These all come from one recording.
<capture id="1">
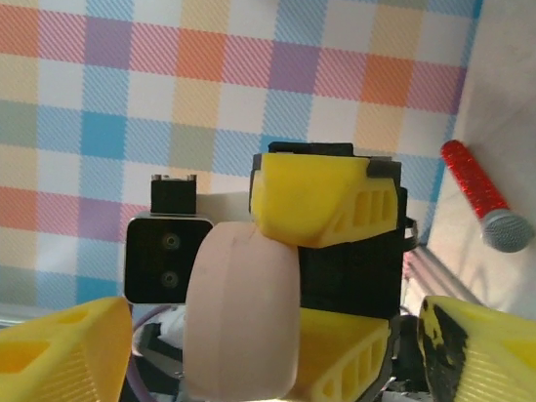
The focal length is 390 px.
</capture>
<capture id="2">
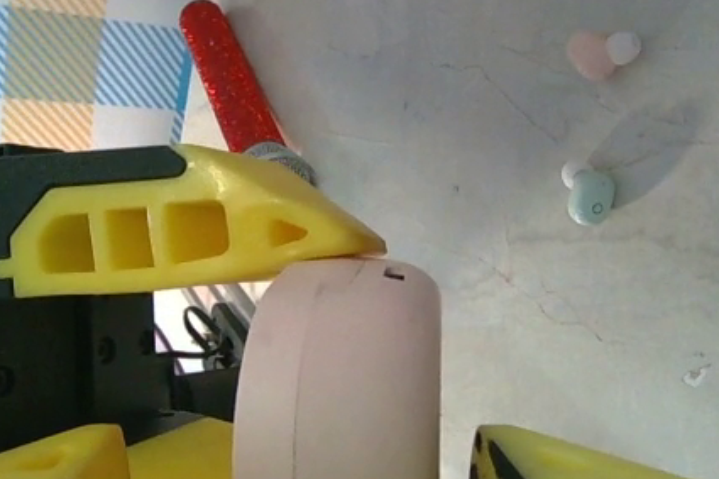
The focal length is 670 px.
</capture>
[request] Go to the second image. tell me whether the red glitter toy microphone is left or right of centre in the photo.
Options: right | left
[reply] left
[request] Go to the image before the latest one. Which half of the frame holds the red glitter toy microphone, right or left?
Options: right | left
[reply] right
